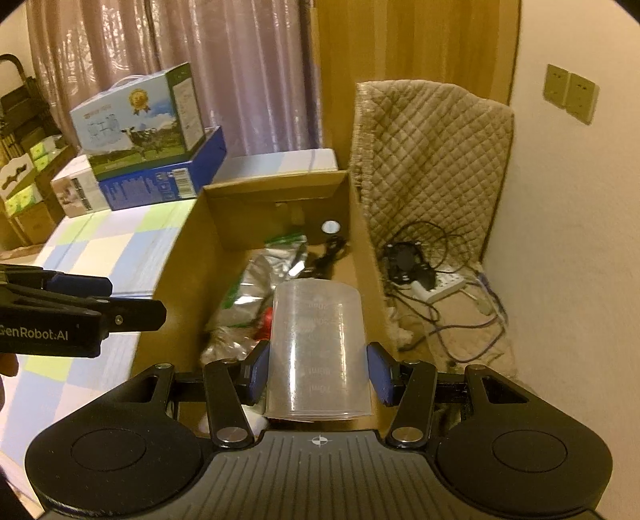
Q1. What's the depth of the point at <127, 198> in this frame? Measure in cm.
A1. ~59.2 centimeters

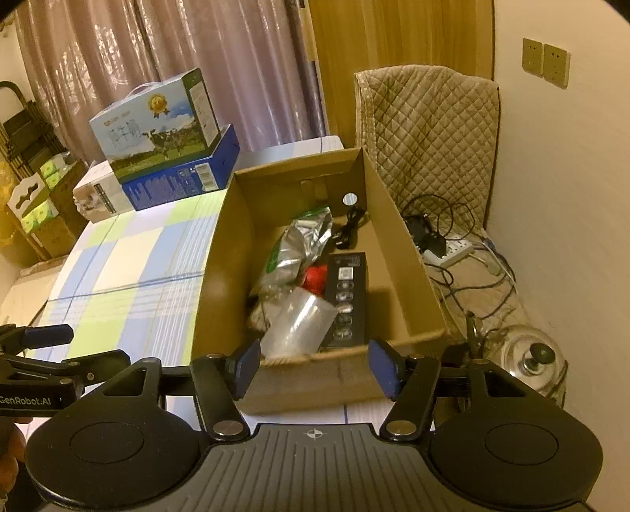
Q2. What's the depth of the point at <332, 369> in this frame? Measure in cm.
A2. ~22.4 centimeters

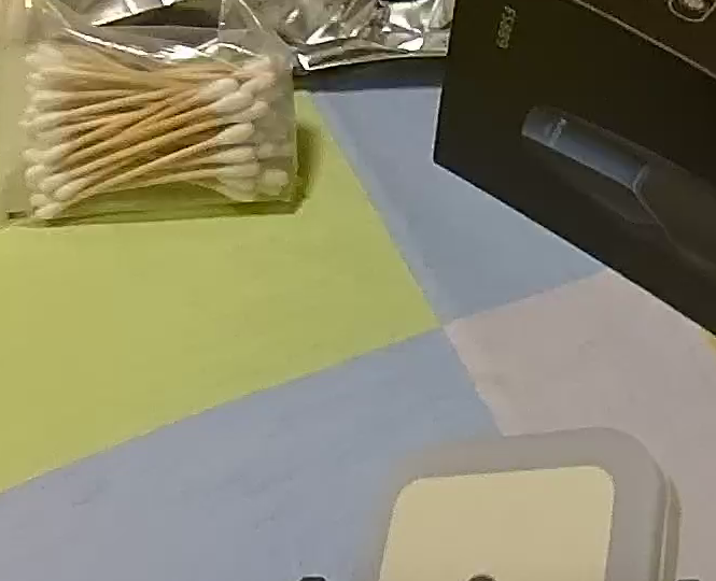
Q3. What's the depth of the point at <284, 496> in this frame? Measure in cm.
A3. ~18.4 centimeters

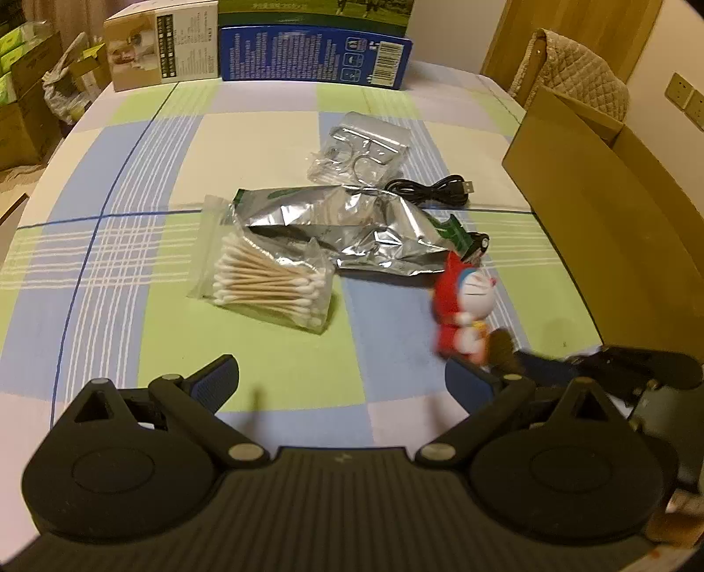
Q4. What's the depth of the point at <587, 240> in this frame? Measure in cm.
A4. ~25.9 centimeters

